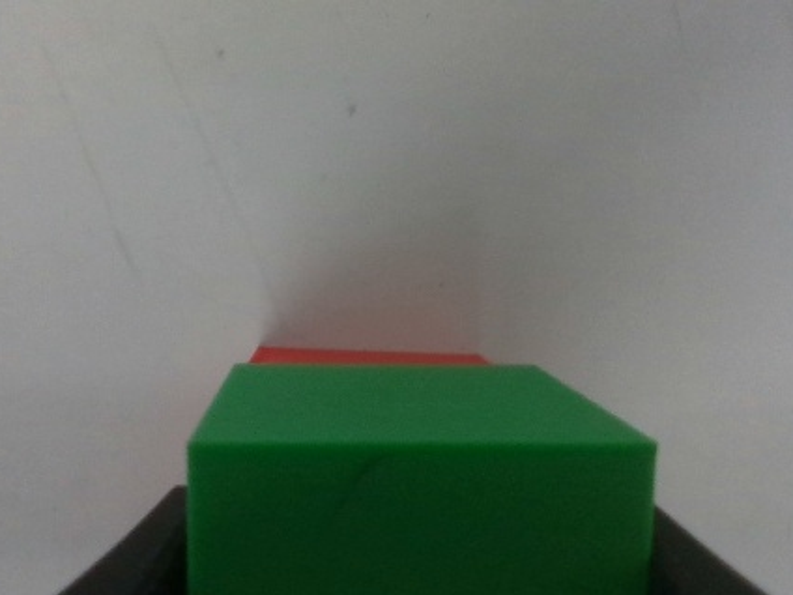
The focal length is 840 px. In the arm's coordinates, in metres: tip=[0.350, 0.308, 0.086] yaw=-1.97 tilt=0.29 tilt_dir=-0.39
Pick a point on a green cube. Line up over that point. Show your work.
Green cube: pixel (418, 515)
Spot straight below the gripper: (397, 560)
Gap right in the image ~ 0.001 m
Gap up in the image ~ 0.012 m
Image right, in the arm's axes = (cos(yaw), sin(yaw)) = (cos(-1.97), sin(-1.97)) = (-0.389, -0.921)
Image up, in the arm's axes = (-sin(yaw), cos(yaw)) = (0.921, -0.389)
Move = gap right * image right + gap up * image up = 0.001 * (-0.389, -0.921) + 0.012 * (0.921, -0.389) = (0.011, -0.006) m
Target = tip + move = (0.350, 0.308) + (0.011, -0.006) = (0.361, 0.302) m
Distance to move = sqrt(0.011**2 + (-0.006)**2) = 0.013 m
Lined up to begin with (within 0.02 m)? 0.013 < 0.02, so yes
